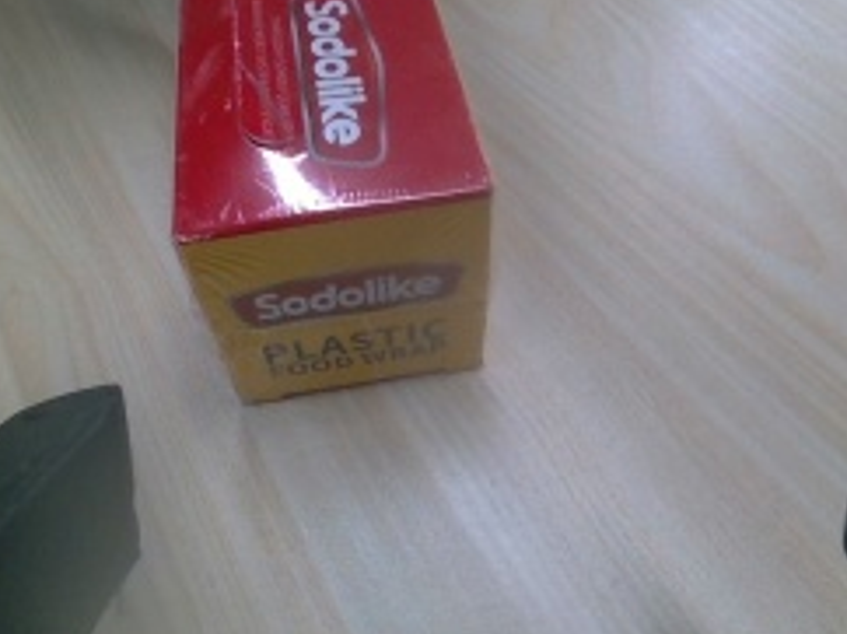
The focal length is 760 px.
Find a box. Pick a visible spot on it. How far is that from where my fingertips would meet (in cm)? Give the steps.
Where the fingertips would meet: pixel (478, 408), depth: about 11.2 cm
Box: pixel (330, 169), depth: about 12.2 cm
Forward = object depth - fingertip depth = 12.2 - 11.2 = 1.0 cm
Right of the fingertips: about -2.3 cm
Down from the fingertips: about -3.8 cm
Total distance = sqrt(forward^2 + right^2 + down^2) = sqrt(1.0^2 + (-2.3)^2 + (-3.8)^2) = 4.6 cm
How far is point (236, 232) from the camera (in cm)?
12.0
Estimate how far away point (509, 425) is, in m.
0.153
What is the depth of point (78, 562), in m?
0.079
